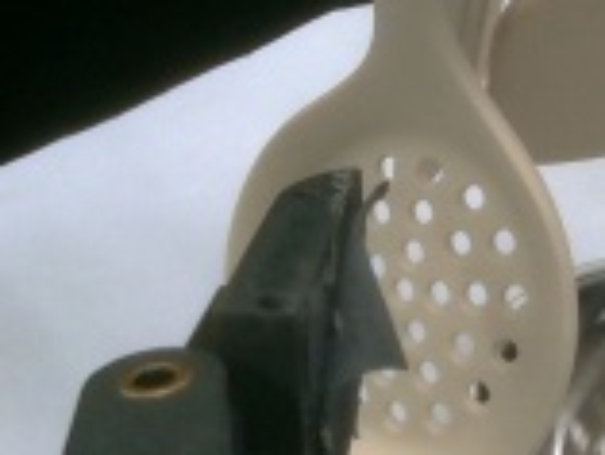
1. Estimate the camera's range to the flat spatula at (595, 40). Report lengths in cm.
25.7 cm
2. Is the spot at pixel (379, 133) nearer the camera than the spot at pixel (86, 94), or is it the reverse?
The spot at pixel (379, 133)
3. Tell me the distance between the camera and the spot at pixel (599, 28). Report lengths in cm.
25.3 cm
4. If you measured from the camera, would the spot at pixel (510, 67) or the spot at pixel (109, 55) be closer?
The spot at pixel (510, 67)
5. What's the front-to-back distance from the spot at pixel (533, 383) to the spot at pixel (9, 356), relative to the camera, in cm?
25.9 cm
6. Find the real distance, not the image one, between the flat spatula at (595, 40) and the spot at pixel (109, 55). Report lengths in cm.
75.5 cm
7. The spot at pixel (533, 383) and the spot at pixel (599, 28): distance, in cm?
14.4 cm
